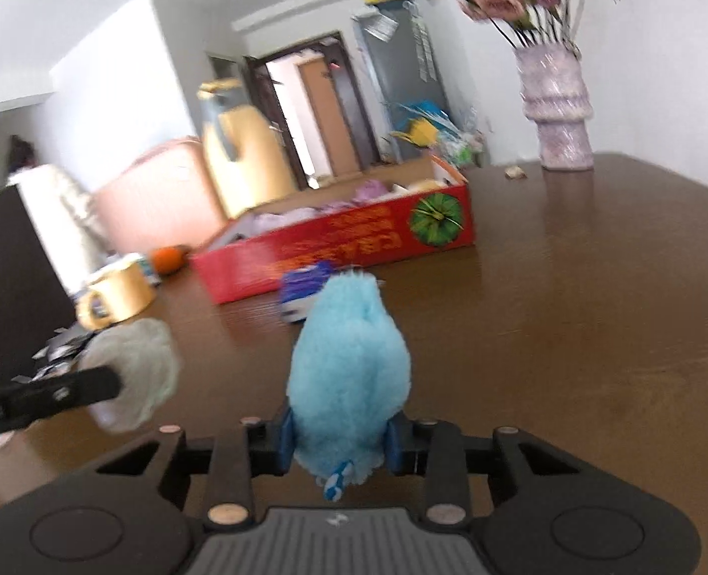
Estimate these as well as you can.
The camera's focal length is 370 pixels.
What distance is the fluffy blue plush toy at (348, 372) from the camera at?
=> 0.112 m or so.
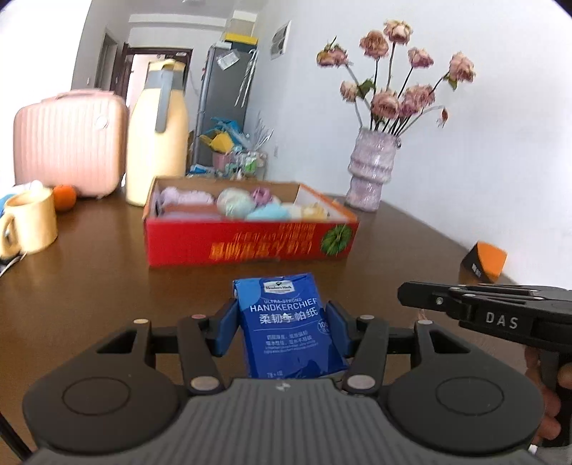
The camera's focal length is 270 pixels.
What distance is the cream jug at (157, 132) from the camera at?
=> 0.453 m or so.
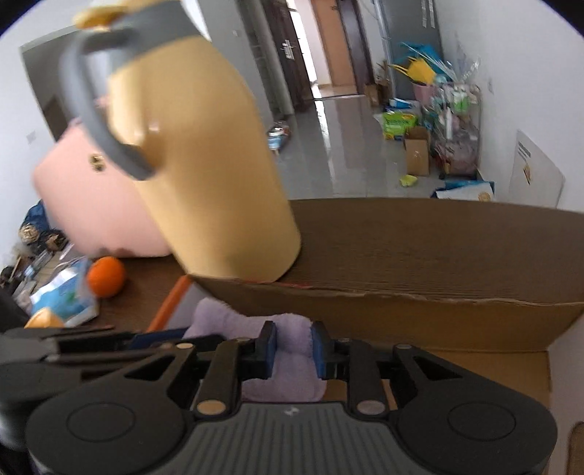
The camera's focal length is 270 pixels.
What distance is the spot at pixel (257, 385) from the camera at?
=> 0.141 m or so.
